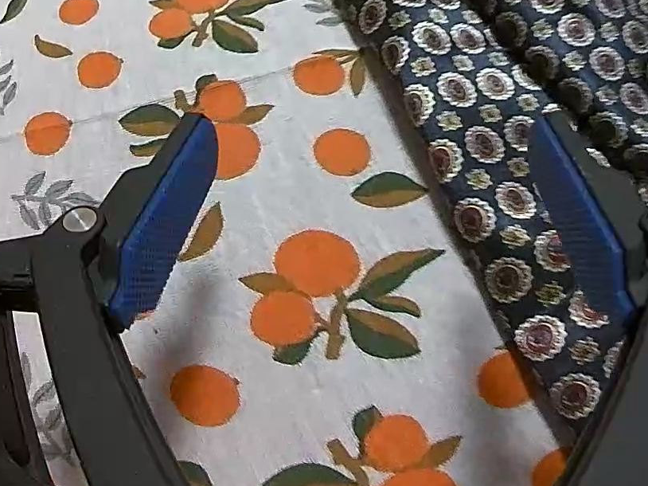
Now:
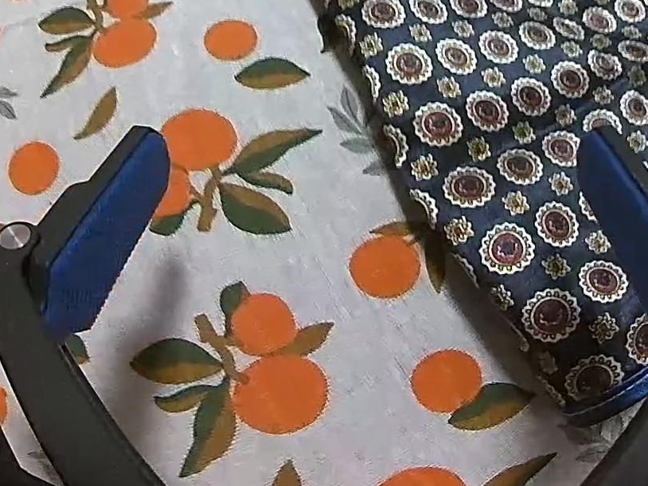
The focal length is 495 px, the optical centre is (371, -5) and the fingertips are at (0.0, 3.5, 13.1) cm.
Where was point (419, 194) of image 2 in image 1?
[547, 318]
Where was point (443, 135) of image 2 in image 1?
[562, 262]
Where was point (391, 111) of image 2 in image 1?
[511, 243]
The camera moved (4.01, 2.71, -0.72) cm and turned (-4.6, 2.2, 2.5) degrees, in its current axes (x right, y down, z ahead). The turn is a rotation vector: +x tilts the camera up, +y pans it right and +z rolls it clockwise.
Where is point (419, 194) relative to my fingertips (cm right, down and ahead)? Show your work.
In image 1: (547, 318)
Lens distortion: too large to triangulate
Depth by eye ≈ 14.4 cm
Right of the camera ≈ 1.5 cm
Down from the camera ≈ 6.2 cm
Offset = (right, down, depth) - fingertips = (1.5, 6.2, 14.4) - (0.0, 3.5, 13.1) = (1.5, 2.7, 1.3) cm
Is that point where the fingertips would close? no
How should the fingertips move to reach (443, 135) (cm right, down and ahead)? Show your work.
In image 1: (562, 262)
Lens distortion: too large to triangulate
Depth by eye ≈ 15.8 cm
Right of the camera ≈ 2.4 cm
Down from the camera ≈ 4.6 cm
Offset = (right, down, depth) - fingertips = (2.4, 4.6, 15.8) - (0.0, 3.5, 13.1) = (2.4, 1.1, 2.7) cm
Is that point where the fingertips would close? no
